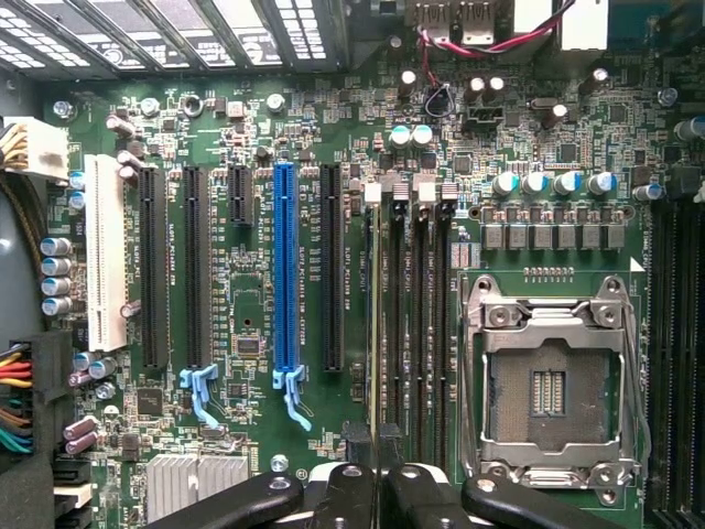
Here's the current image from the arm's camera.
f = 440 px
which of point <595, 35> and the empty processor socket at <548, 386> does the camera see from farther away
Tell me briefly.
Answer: The empty processor socket at <548, 386> is farther.
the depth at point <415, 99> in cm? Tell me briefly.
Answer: It's roughly 19.5 centimeters from the lens.
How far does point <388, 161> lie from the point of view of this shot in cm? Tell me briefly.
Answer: Maybe 19.7 centimeters.
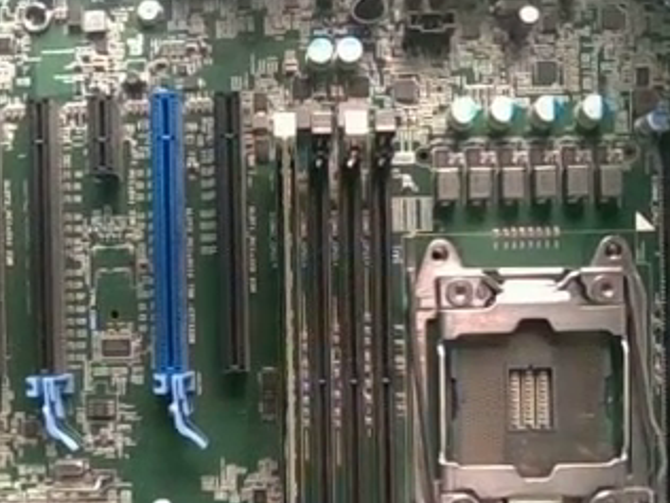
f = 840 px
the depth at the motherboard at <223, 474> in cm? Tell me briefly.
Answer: It's roughly 27.2 centimeters from the lens.
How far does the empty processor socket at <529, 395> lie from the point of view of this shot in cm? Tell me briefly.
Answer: Maybe 27.7 centimeters.
